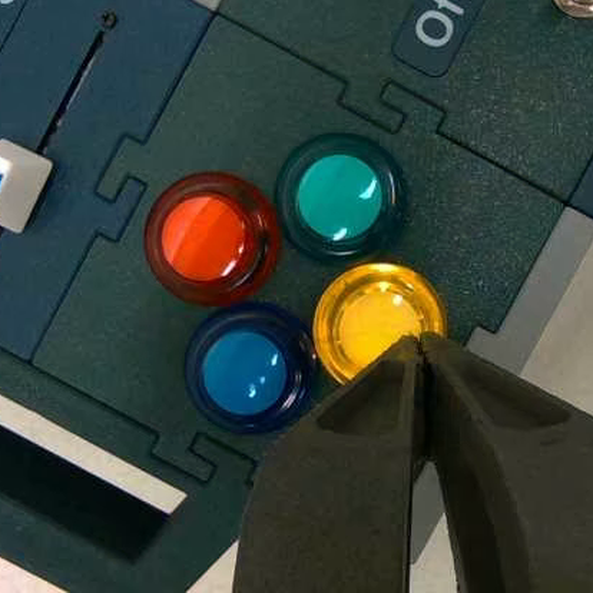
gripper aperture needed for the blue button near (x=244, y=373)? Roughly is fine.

roughly 2 cm

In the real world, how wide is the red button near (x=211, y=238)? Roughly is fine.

roughly 3 cm

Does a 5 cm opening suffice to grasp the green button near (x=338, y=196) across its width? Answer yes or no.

yes

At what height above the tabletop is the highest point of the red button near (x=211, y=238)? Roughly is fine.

roughly 10 cm

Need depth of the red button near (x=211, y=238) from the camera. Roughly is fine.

roughly 15 cm

